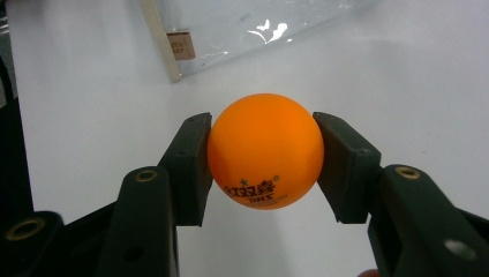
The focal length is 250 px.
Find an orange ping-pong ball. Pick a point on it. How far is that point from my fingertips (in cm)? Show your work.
Where the fingertips would meet: pixel (263, 157), depth: about 11.2 cm
Orange ping-pong ball: pixel (265, 151), depth: about 8.2 cm
Forward = object depth - fingertip depth = 8.2 - 11.2 = -3.0 cm
Right of the fingertips: about -0.2 cm
Down from the fingertips: about -0.4 cm
Total distance = sqrt(forward^2 + right^2 + down^2) = sqrt((-3.0)^2 + (-0.2)^2 + (-0.4)^2) = 3.0 cm
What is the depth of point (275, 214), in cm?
21.2
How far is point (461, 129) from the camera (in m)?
0.210
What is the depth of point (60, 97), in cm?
25.1
